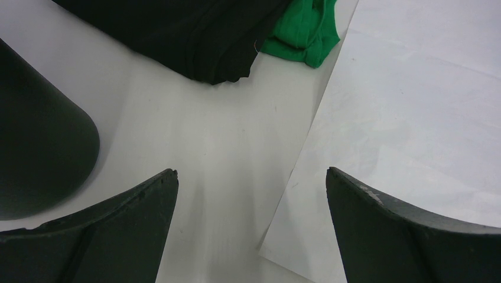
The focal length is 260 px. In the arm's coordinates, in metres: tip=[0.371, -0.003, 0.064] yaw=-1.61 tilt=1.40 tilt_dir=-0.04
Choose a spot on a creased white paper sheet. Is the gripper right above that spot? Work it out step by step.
Creased white paper sheet: pixel (406, 129)
Going straight down, the gripper lands at: (251, 200)
Error right in the picture ≈ 0.139 m
Error up in the picture ≈ 0.063 m
Picture right, in the arm's axes = (cos(yaw), sin(yaw)) = (cos(-1.61), sin(-1.61)) = (-0.039, -0.999)
Picture up, in the arm's axes = (-sin(yaw), cos(yaw)) = (0.999, -0.039)
Move = error right × picture right + error up × picture up = 0.139 × (-0.039, -0.999) + 0.063 × (0.999, -0.039) = (0.058, -0.141) m
New position = tip + move = (0.371, -0.003) + (0.058, -0.141) = (0.429, -0.144) m
Length of the move = √(0.058² + (-0.141)²) = 0.152 m
Lined up (within 0.02 m)? 0.152 ≥ 0.02, so no
